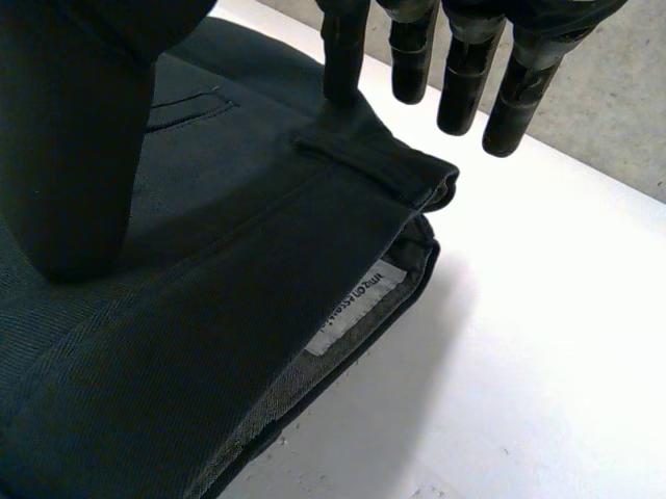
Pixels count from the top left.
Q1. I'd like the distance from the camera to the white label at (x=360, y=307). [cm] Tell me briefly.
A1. 16.9cm from the camera.

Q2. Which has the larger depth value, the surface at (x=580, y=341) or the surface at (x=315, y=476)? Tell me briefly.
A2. My answer is the surface at (x=580, y=341).

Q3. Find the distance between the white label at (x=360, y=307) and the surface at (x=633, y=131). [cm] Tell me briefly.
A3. Roughly 52.2cm.

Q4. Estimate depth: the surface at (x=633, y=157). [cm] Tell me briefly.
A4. Around 51.3cm.

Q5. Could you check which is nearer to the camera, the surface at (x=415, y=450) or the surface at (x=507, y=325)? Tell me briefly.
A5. I'd say the surface at (x=415, y=450).

